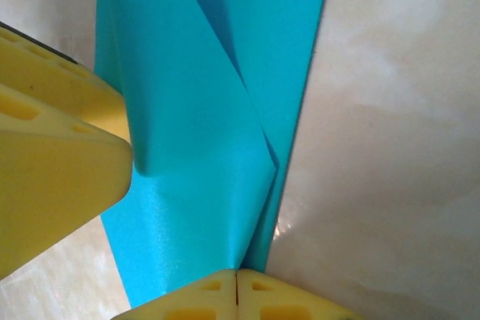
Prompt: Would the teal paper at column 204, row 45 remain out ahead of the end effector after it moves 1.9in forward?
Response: no

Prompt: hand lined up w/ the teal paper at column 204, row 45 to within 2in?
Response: no

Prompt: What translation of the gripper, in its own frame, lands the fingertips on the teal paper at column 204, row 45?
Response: left by 0.3in / up by 2.5in / forward by 0.9in

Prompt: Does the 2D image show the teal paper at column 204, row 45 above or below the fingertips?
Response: above

